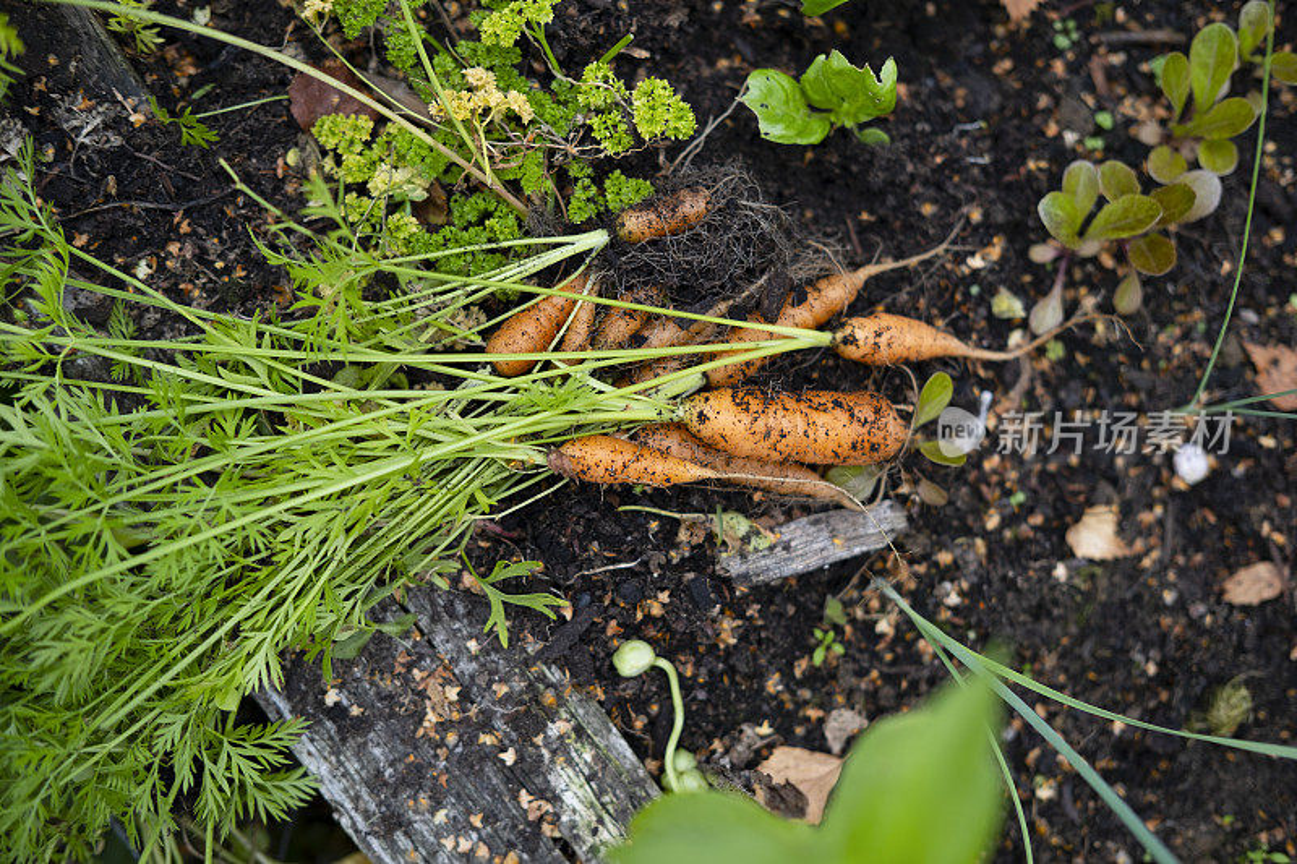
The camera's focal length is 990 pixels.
Query: What's the camera's distance to the thin carrot root at (921, 342), in inches?
Result: Estimated at 13.9 inches.
Query: Distance of the lettuce seedling at (822, 101) from the lens, in inches?
Result: 13.4 inches.
Query: closer one? the weathered wood plank at (461, 746) / the spot at (1192, 457)
Result: The weathered wood plank at (461, 746) is nearer the lens.
Query: Find the distance between the orange carrot at (811, 312) and the camera. Give it in inches.
Result: The camera is 13.5 inches from the orange carrot at (811, 312).
Query: In this image, is the spot at (1065, 312) over 30 inches away from the camera? Answer yes or no.
Result: No
Query: Say the depth of the spot at (1027, 166). Give it in inches.
Result: 15.1 inches, roughly.
Query: For this image, determine the depth of the spot at (751, 564). Give it in inches.
Result: Looks like 13.4 inches.
Query: Report the point-to-point distance between the orange carrot at (811, 312) and the lettuce seedling at (822, 101). Give it in inches.
Result: Estimated: 2.8 inches.
